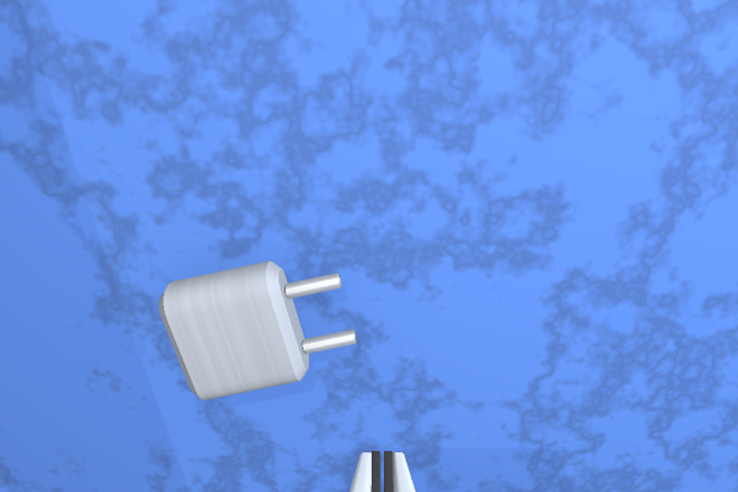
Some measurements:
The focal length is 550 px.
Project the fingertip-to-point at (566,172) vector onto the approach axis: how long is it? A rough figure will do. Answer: 3 centimeters
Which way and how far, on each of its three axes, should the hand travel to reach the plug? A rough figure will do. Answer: 4 centimeters to the left / 3 centimeters up / 1 centimeter forward
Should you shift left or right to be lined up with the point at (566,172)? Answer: right
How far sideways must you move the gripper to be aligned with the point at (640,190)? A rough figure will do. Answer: 7 centimeters to the right
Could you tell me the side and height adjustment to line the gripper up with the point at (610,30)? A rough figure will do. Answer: 6 centimeters to the right / 11 centimeters up
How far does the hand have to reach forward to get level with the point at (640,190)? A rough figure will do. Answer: 3 centimeters
